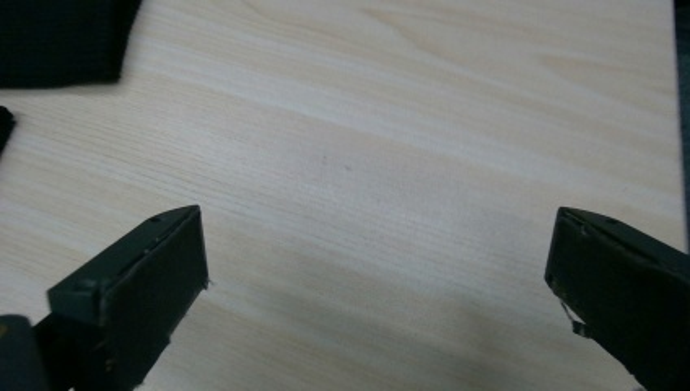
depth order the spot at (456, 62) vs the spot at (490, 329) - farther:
spot at (456, 62)
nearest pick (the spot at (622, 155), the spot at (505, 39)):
spot at (622, 155)
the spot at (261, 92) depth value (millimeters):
156
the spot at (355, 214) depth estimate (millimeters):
132
